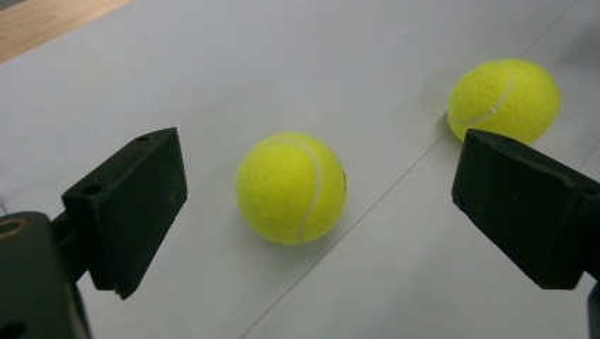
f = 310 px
Question: Estimate the distance from the camera to the spot at pixel (379, 243). Reply in plain English.
Answer: Its depth is about 20.8 cm.

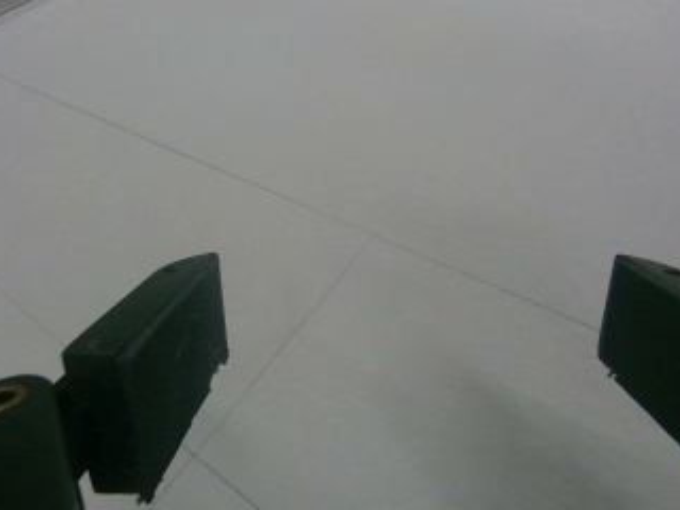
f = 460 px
Question: Estimate the distance from the camera to the spot at pixel (419, 217). Reply in plain English.
Answer: Its depth is about 17.5 cm.

